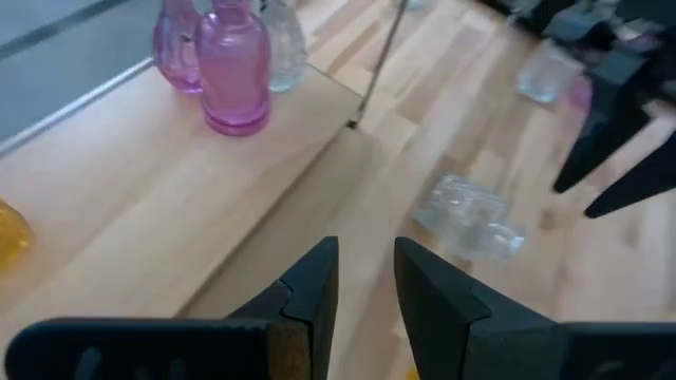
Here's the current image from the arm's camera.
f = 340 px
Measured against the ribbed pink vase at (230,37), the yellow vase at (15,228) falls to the left in the image.
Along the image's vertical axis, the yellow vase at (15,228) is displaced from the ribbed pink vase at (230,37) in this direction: down.
